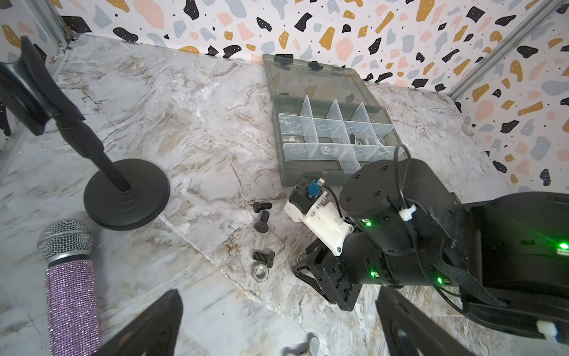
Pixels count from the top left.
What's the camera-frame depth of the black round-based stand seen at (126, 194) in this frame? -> 30.6cm
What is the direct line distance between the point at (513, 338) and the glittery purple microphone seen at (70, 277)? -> 71.6cm
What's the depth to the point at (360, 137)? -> 48.8cm
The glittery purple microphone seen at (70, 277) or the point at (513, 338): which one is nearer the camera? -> The glittery purple microphone seen at (70, 277)
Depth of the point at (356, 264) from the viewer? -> 22.8cm
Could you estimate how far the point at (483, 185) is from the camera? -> 54.3cm
